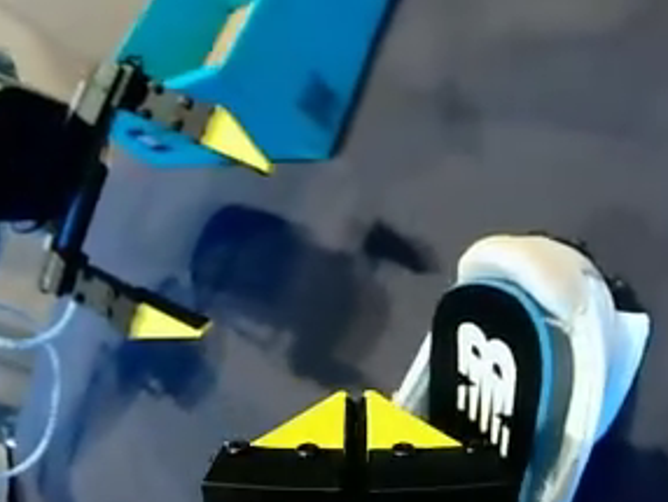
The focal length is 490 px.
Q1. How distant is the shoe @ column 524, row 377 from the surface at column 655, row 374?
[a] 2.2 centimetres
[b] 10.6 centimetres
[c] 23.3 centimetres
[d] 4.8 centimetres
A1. b

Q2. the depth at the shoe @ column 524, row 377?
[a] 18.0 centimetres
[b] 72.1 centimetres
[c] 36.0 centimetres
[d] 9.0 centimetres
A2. a

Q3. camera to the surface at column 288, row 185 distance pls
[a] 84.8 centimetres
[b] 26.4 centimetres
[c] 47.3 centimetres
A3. c

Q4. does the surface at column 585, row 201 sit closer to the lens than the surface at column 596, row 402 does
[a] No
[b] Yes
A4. a

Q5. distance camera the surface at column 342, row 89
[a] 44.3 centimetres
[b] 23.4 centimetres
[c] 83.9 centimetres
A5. a

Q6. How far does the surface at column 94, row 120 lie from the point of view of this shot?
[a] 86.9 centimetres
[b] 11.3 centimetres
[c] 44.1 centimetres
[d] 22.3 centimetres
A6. d

